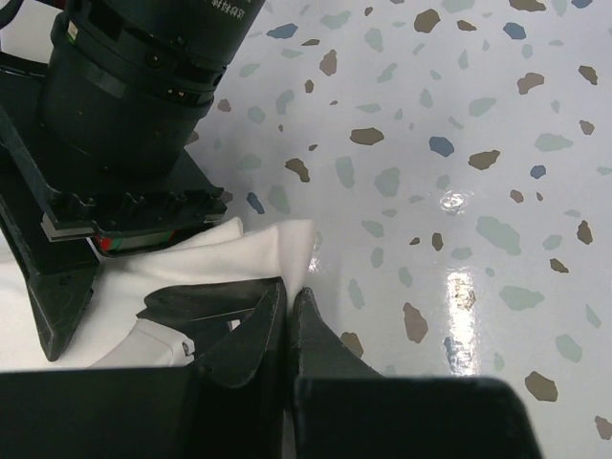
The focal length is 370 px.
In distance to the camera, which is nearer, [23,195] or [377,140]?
[23,195]

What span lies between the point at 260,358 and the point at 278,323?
24 mm

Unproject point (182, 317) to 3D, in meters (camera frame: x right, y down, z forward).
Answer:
(-0.057, 0.037, 0.163)

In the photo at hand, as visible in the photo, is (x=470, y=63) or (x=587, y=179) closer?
(x=587, y=179)

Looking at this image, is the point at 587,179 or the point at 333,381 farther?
the point at 587,179

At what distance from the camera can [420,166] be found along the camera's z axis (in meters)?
0.223

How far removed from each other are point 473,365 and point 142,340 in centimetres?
16.1

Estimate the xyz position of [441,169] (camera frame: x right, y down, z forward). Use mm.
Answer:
(77, -37, 221)

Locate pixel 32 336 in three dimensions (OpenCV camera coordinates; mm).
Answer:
(-154, 57, 203)

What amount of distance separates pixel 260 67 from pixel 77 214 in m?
0.172

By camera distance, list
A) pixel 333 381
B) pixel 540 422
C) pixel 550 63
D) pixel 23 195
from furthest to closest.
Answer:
pixel 550 63, pixel 540 422, pixel 23 195, pixel 333 381

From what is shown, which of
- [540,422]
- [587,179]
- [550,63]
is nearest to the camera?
[540,422]

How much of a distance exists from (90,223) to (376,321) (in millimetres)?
142

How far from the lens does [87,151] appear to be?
0.138 metres

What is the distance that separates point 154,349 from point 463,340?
150 mm

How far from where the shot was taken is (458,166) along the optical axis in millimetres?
221

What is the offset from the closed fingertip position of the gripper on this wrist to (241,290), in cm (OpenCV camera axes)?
(-2.2, 0.0, 1.1)

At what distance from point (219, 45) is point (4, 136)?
86 mm

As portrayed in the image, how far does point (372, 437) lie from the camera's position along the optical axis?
30 mm

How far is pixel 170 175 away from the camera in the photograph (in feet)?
0.544

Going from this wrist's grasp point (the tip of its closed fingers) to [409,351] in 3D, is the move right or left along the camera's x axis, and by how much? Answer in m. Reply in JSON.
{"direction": "right", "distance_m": 0.059}

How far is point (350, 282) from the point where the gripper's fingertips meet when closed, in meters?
0.066

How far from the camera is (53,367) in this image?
19.8 centimetres

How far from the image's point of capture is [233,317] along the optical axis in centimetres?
15.3

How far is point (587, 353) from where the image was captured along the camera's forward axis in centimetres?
18.6

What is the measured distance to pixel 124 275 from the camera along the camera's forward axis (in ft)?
0.628

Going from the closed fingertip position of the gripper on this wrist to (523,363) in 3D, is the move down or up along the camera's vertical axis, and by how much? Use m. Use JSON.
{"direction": "down", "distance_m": 0.042}
